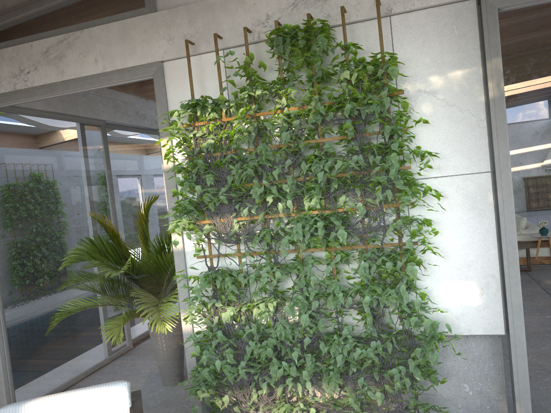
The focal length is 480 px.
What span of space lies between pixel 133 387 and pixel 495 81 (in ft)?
10.4

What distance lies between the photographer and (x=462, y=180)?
9.00 ft

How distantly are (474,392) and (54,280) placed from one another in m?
3.06

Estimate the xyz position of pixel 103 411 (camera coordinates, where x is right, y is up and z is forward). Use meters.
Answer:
(-0.90, -1.07, 2.50)

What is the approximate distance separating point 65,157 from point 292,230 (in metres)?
1.89

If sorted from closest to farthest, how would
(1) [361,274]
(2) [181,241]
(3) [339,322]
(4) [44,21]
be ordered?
(1) [361,274] → (3) [339,322] → (2) [181,241] → (4) [44,21]

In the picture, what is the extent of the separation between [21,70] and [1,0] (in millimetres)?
587

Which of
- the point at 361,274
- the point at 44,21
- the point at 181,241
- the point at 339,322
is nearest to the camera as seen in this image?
the point at 361,274

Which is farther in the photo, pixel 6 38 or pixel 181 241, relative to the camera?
pixel 6 38

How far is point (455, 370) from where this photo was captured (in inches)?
114

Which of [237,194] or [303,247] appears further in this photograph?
[237,194]

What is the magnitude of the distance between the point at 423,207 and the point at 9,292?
127 inches

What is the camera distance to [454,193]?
2759 mm

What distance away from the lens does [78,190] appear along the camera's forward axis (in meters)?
3.54

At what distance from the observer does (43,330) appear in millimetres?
3730

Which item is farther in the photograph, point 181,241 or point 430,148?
point 181,241

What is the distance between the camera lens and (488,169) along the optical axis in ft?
8.85

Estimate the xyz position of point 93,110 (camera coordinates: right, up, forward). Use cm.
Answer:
(-132, 70, 346)

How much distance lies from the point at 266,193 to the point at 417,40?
126 cm

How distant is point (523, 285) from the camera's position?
271cm

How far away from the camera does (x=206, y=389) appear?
3.11 metres

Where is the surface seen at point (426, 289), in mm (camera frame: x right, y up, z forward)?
(902, -495, 2842)

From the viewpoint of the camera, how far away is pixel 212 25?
3081mm
